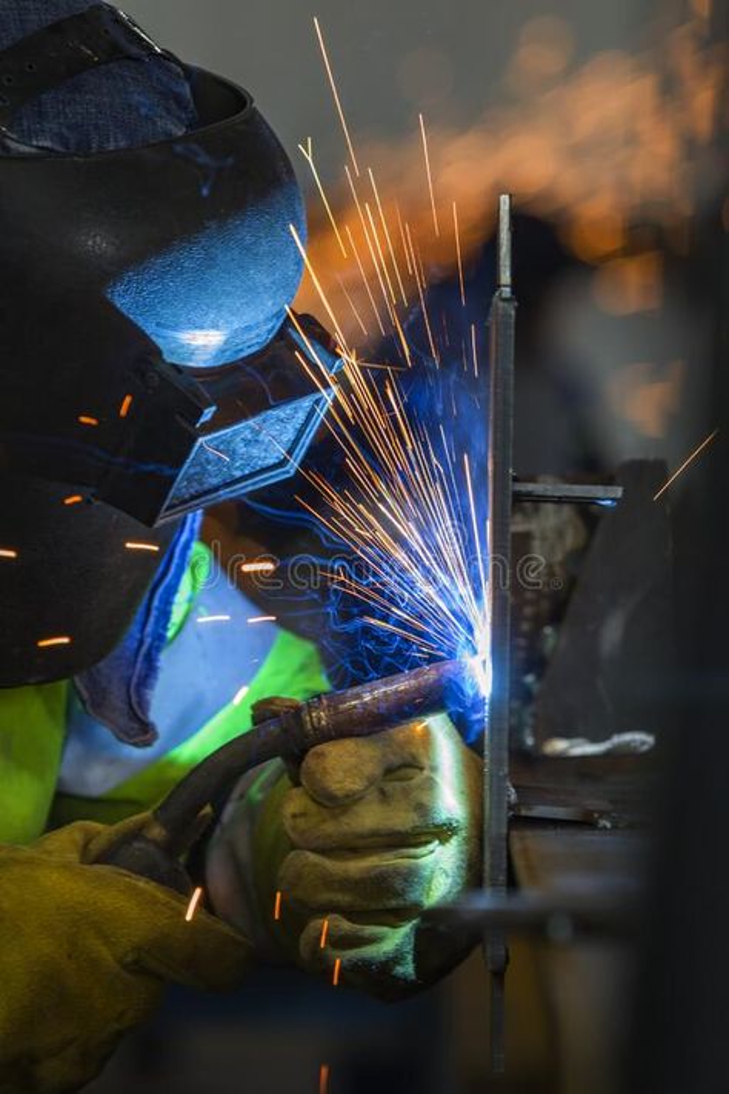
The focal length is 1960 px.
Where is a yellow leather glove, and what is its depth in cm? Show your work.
Pixel: (360, 856)
Endpoints: (262, 948), (474, 754)
Size in pixels = sqrt((474 - 262)^2 + (948 - 754)^2) = 287 px
Actual size ≈ 16.0 cm
Depth = focal length * actual size / size in pixels = 1960 * 16.0 / 287 = 109.3 cm
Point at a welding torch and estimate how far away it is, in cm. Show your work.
Pixel: (285, 747)
Endpoints: (103, 863), (466, 660)
Size in pixels = sqrt((466 - 103)^2 + (863 - 660)^2) = 416 px
Actual size ≈ 23.2 cm
Depth = focal length * actual size / size in pixels = 1960 * 23.2 / 416 = 109.3 cm
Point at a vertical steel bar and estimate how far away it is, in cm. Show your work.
Pixel: (502, 613)
Endpoints: (495, 1068), (502, 200)
Size in pixels = sqrt((502 - 495)^2 + (1068 - 200)^2) = 868 px
Actual size ≈ 45.6 cm
Depth = focal length * actual size / size in pixels = 1960 * 45.6 / 868 = 103.0 cm
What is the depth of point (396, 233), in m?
1.518
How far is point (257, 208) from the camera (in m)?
1.105
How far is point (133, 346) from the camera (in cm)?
106.1
